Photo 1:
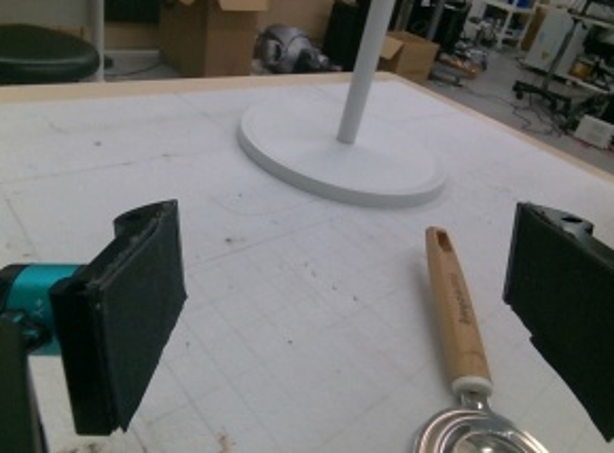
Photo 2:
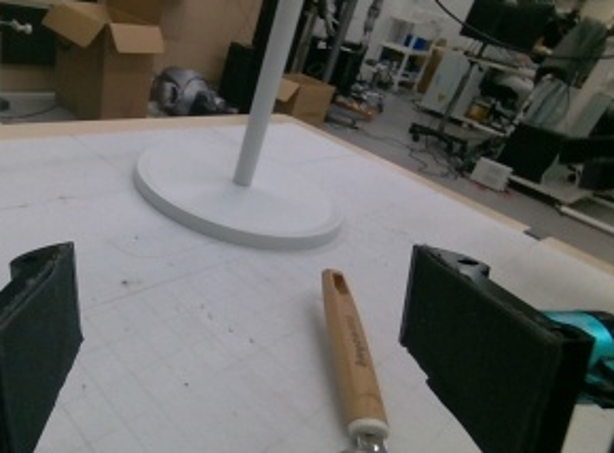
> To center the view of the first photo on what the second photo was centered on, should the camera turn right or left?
right
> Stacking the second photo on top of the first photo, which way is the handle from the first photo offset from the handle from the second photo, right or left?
right
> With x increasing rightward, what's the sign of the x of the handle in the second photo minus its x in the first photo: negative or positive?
negative
